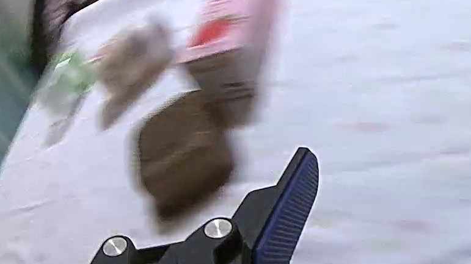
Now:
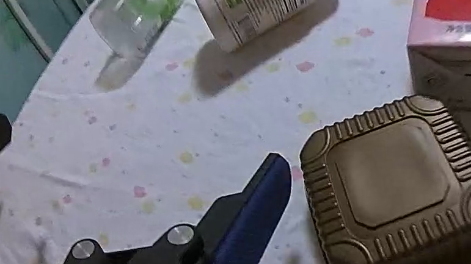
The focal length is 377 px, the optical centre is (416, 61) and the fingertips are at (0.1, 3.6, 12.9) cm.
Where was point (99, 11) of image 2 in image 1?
[38, 97]
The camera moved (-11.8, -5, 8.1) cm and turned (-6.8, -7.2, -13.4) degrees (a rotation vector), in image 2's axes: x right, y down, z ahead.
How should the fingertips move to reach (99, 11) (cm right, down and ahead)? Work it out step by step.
In image 1: (38, 97)
Lens distortion: too large to triangulate
Depth ≈ 20.6 cm
Right of the camera ≈ -23.9 cm
Down from the camera ≈ -3.8 cm
Offset = (right, down, depth) − fingertips = (-23.9, -3.8, 20.6) − (0.1, 3.6, 12.9) = (-24.0, -7.4, 7.7) cm
Between the fingers? no
